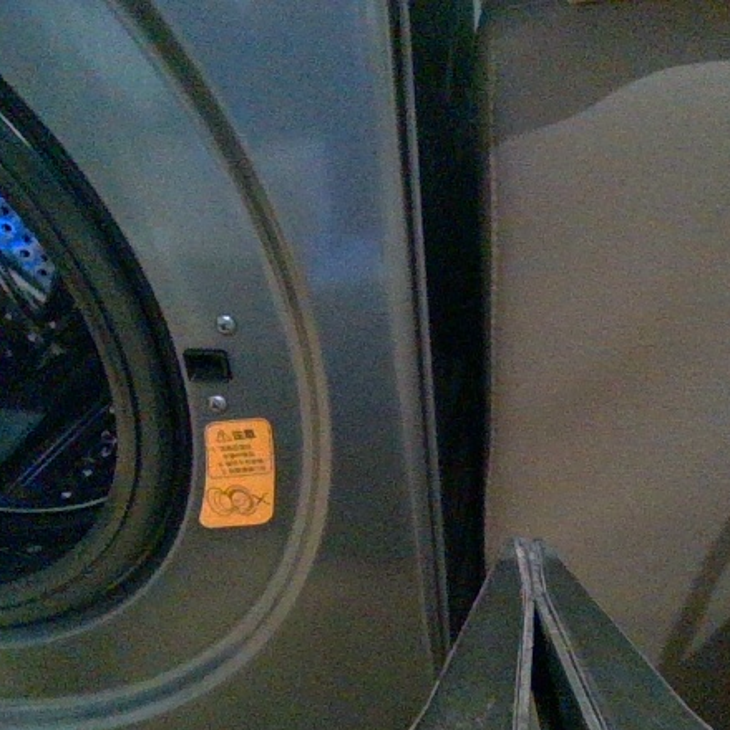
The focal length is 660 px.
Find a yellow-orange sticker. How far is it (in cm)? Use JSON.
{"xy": [241, 448], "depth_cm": 29.4}
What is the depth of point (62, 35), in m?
0.211
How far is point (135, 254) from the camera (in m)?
0.257
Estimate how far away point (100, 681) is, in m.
0.388
